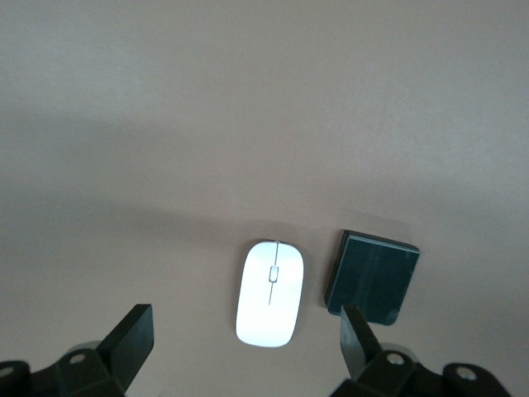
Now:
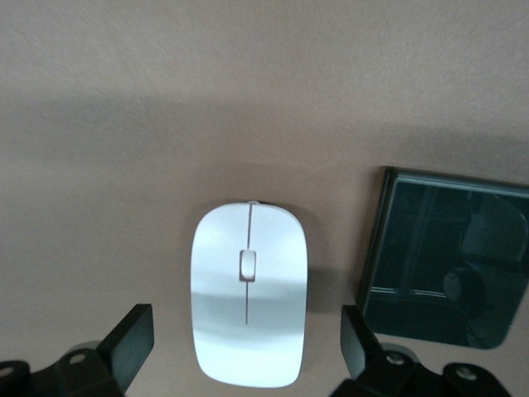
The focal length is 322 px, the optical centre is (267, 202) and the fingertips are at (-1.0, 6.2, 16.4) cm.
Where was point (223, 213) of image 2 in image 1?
[263, 246]
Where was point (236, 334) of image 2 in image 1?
[262, 311]
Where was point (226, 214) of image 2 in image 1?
[265, 246]
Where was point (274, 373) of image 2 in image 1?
[278, 336]
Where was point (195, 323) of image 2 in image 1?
[240, 304]
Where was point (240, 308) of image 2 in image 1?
[267, 296]
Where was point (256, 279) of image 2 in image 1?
[277, 281]
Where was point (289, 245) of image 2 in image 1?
[295, 265]
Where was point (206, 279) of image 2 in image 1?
[250, 279]
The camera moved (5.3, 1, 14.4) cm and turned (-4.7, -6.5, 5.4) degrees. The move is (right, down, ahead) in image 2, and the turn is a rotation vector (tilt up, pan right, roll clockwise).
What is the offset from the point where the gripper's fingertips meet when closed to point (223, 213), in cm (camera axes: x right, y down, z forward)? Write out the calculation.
Same point in image 1: (263, 246)
Lens distortion: small
Without the rotation = (263, 246) rotated by (4.7, 6.5, -5.4) degrees = (302, 218)
Shift in x = 302 - 223 = 79 px
Pixels from centre = 302 - 267 = 35 px
Depth = (focal length * move right - pixels from centre * move ahead) / shift = (322 * 5.3 - 35 * 14.4) / 79 = (1706.6 - 504) / 79 = 1202.6 / 79 = 15.2 cm
Right of the camera = (x - centre x) * depth / focal length = (223 - 267) * 15.2 / 322 = -2.1 cm
Down from the camera = (y - centre y) * depth / focal length = (213 - 202) * 15.2 / 322 = 0.5 cm
From the fingertips = (right, down, depth) - fingertips = (-2.1, 0.5, 15.2) - (-1.0, 6.2, 16.4) = (-1.1, -5.7, -1.2) cm
Would the fingertips close on that exact spot? no
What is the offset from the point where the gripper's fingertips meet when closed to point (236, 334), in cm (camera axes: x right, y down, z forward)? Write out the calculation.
Same point in image 1: (262, 311)
Lens distortion: small
Without the rotation = (262, 311) rotated by (4.7, 6.5, -5.4) degrees = (307, 281)
Shift in x = 307 - 236 = 71 px
Pixels from centre = 307 - 267 = 40 px
Depth = (focal length * move right - pixels from centre * move ahead) / shift = (322 * 5.3 - 40 * 14.4) / 71 = (1706.6 - 576) / 71 = 1130.6 / 71 = 15.9 cm
Right of the camera = (x - centre x) * depth / focal length = (236 - 267) * 15.9 / 322 = -1.5 cm
Down from the camera = (y - centre y) * depth / focal length = (334 - 202) * 15.9 / 322 = 6.5 cm
From the fingertips = (right, down, depth) - fingertips = (-1.5, 6.5, 15.9) - (-1.0, 6.2, 16.4) = (-0.5, 0.3, -0.5) cm
Would the fingertips close on that exact spot? yes
